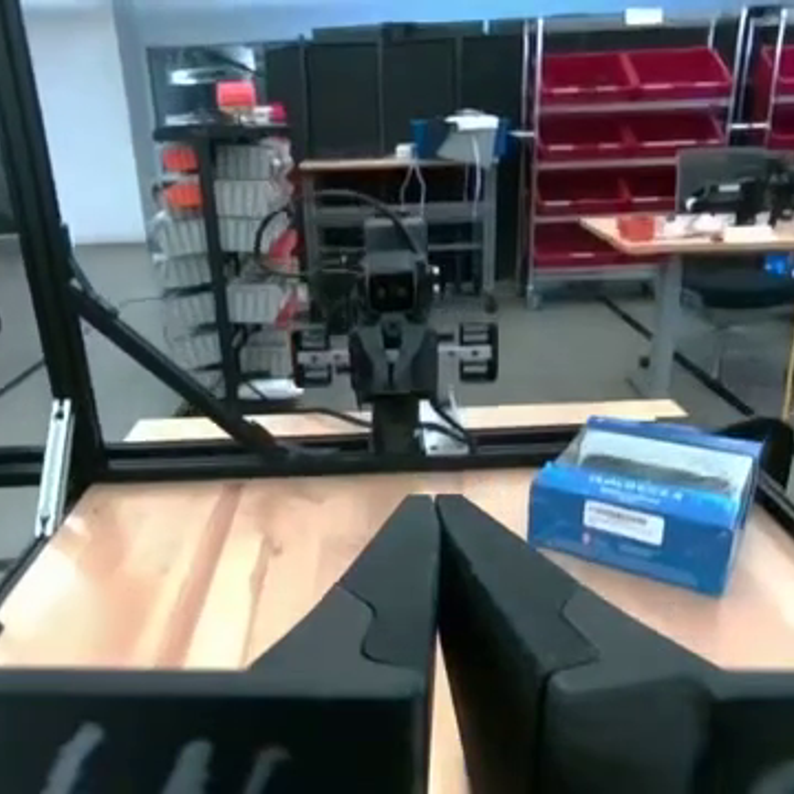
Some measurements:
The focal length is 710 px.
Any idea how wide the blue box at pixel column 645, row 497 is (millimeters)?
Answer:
166 mm
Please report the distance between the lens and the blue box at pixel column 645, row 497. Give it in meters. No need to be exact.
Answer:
0.59 m
